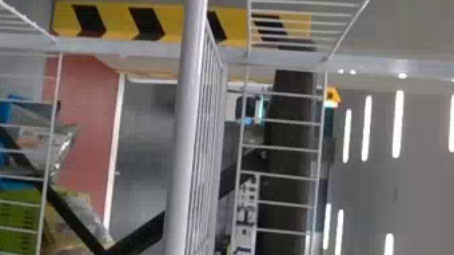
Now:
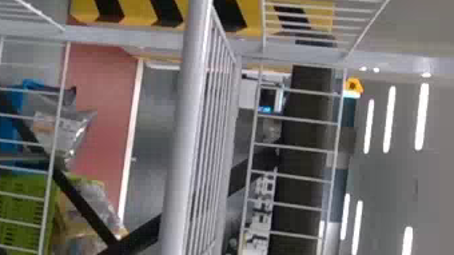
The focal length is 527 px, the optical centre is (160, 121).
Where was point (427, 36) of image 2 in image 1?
[399, 44]
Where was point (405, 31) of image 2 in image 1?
[378, 39]
